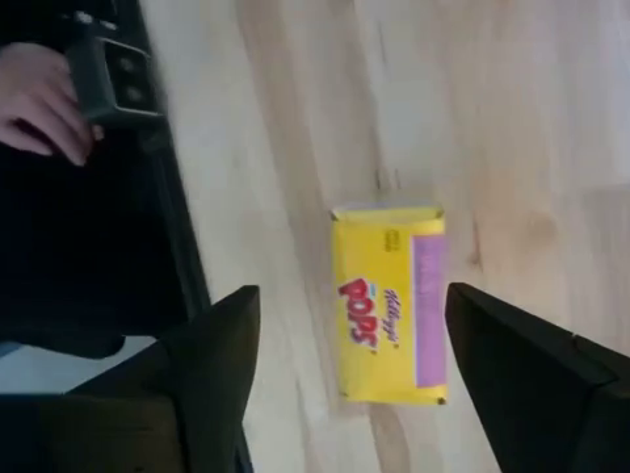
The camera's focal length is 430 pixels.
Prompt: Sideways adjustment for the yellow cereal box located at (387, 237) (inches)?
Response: Right 0.4 in

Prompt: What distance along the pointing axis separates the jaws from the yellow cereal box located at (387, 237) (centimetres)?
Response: 3.7 cm

